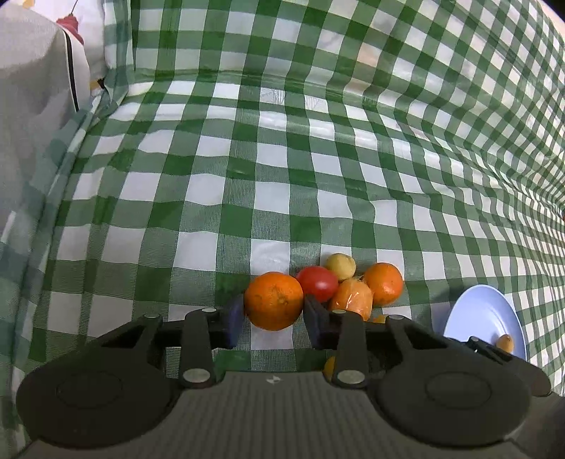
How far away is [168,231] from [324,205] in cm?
14.2

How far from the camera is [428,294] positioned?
0.761ft

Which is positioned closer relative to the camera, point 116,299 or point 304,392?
point 304,392

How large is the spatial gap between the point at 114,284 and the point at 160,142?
14.8 cm

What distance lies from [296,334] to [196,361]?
13.6 centimetres

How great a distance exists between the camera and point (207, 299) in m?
0.181

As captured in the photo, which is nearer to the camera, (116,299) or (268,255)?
(116,299)

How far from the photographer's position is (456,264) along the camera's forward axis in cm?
25.5

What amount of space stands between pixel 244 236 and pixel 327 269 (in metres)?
0.073

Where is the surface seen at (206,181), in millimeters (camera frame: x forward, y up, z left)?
(224, 48, 62)

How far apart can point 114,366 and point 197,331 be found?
1.25 inches

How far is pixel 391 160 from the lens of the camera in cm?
31.0

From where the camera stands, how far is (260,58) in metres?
0.290

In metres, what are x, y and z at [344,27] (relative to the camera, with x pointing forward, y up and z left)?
(0.258, 0.276, -0.091)

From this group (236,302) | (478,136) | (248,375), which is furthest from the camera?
(478,136)

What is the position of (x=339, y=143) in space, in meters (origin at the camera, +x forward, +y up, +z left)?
(0.296, 0.110, -0.076)

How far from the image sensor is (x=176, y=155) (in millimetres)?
232

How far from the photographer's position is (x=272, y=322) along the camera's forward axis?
13.7cm

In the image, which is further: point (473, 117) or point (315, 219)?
point (473, 117)

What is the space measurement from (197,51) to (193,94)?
6.3 centimetres

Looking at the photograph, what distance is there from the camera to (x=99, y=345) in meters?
0.063

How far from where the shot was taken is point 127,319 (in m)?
0.157

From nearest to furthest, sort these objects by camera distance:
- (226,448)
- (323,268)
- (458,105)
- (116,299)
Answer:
(226,448)
(116,299)
(323,268)
(458,105)
